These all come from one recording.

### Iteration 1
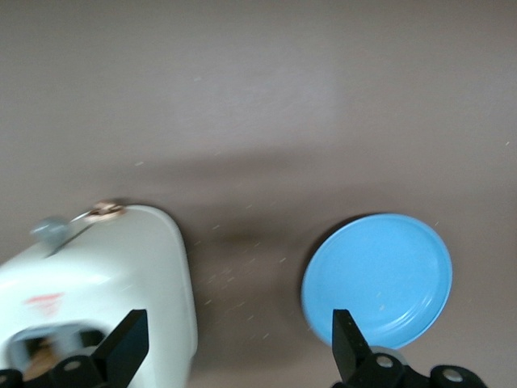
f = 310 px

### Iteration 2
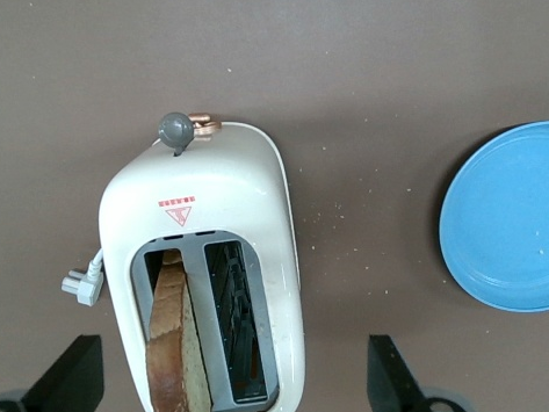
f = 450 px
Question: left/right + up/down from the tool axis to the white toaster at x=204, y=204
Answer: 2.9 cm left and 3.1 cm up

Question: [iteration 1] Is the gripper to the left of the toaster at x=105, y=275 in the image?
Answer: no

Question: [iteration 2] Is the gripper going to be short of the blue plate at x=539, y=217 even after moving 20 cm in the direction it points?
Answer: yes

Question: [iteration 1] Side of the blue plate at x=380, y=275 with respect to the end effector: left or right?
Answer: right

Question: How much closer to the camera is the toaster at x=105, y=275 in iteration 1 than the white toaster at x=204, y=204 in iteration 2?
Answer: 5.4 cm

